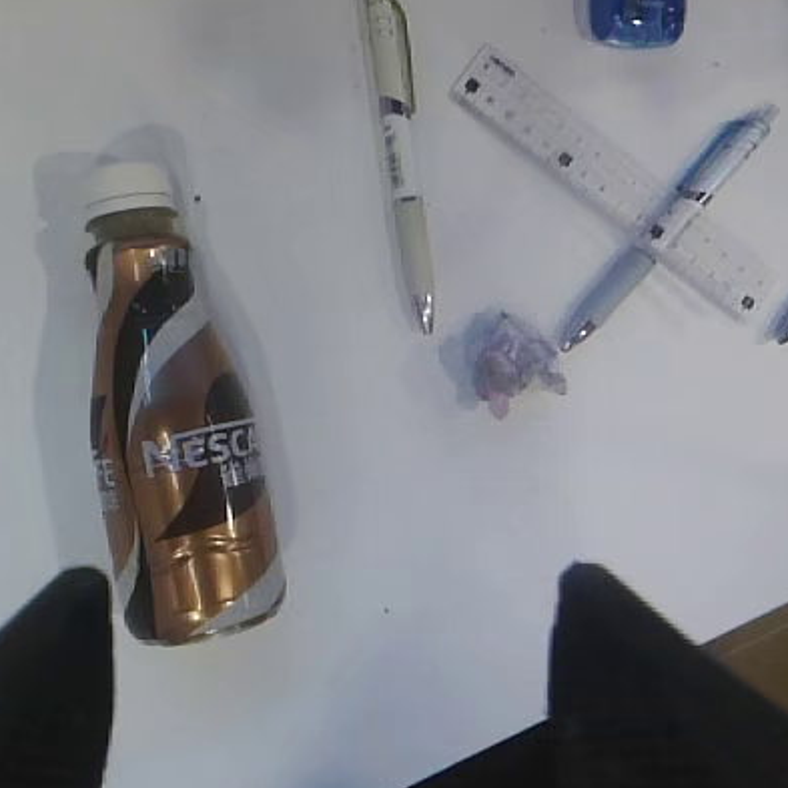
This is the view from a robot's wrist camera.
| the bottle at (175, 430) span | 16 centimeters. |
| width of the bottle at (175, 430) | 5 centimeters. |
